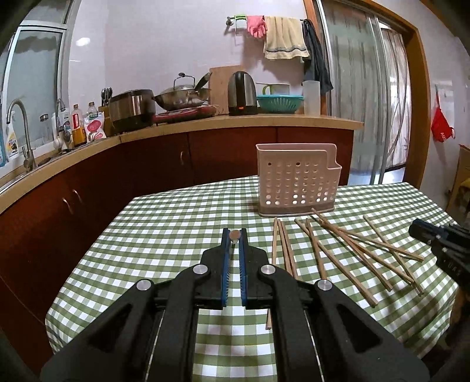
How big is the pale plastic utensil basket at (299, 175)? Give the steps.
Physical size ~ 15.9 cm
Opposite edges: (298, 143), (300, 215)
Apparent size = sqrt((300 - 298)**2 + (215 - 143)**2) = 72 px
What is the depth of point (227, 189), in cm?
53.8
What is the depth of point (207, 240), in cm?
32.8
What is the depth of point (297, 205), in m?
0.372
